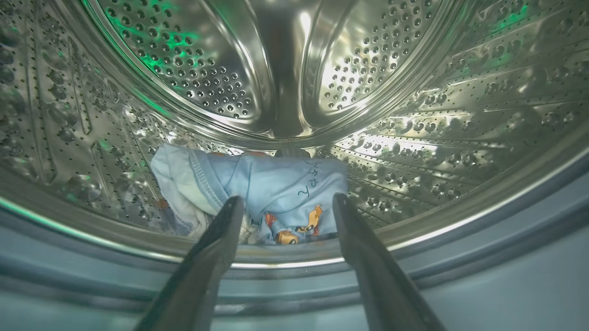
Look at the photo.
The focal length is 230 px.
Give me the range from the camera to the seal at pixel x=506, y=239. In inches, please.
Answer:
4.8 inches
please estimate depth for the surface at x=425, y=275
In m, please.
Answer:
0.140 metres
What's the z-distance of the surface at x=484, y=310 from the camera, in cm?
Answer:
11.3 centimetres
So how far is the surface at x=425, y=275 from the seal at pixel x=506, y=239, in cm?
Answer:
4.9 centimetres
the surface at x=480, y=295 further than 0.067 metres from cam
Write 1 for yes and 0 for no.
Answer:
1
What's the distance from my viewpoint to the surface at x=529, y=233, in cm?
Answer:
11.5 centimetres
